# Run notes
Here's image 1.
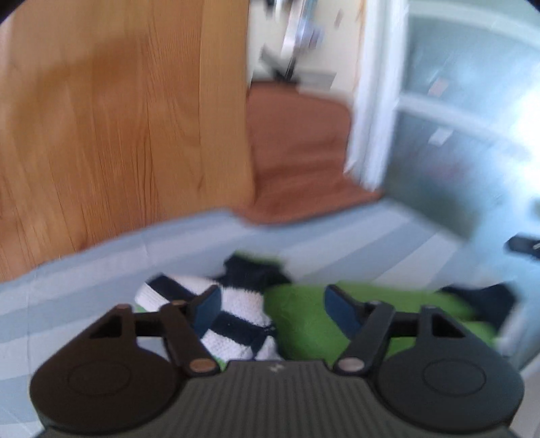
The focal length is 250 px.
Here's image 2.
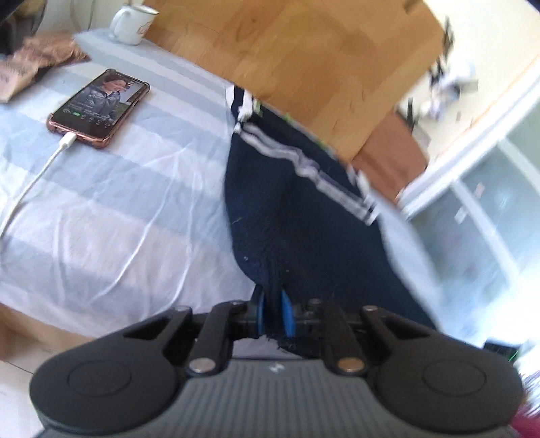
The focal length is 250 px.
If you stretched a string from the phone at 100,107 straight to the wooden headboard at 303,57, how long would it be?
0.524 m

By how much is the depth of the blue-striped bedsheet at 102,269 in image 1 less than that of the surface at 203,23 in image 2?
0.185 m

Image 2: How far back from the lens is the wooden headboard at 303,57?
0.522 m

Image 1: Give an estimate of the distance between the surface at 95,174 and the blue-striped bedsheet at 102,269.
0.143 m

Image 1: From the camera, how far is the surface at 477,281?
0.266 m

